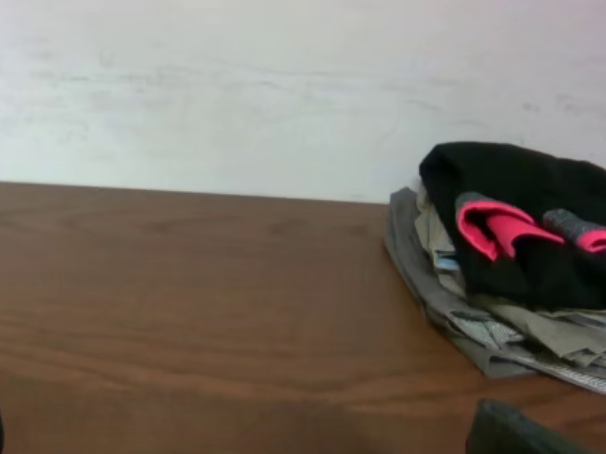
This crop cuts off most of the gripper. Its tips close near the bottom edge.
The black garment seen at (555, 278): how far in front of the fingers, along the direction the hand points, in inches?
8.3 in
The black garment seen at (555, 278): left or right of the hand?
right
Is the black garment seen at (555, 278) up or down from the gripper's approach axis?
down
